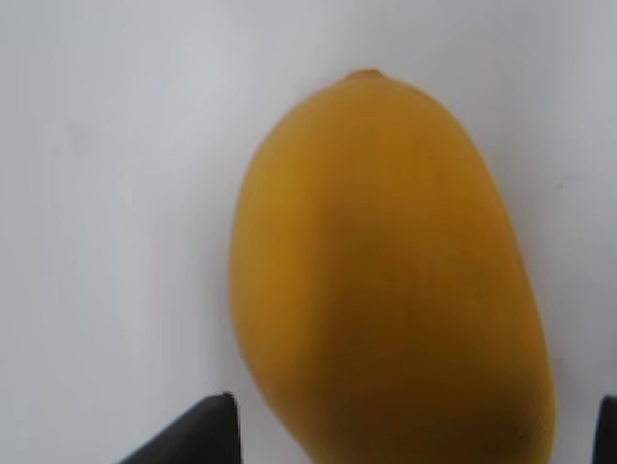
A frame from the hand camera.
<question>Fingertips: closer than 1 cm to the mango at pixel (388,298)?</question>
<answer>No</answer>
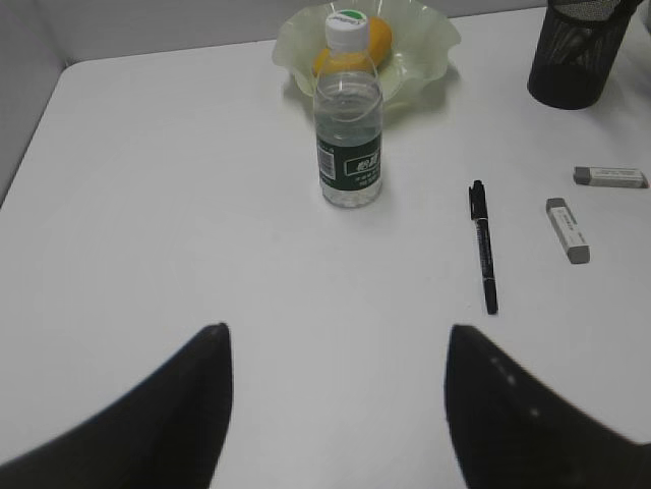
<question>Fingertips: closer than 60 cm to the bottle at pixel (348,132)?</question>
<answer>Yes</answer>
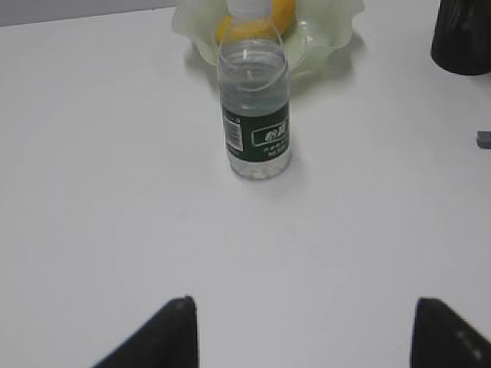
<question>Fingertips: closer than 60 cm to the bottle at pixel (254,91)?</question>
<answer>Yes</answer>
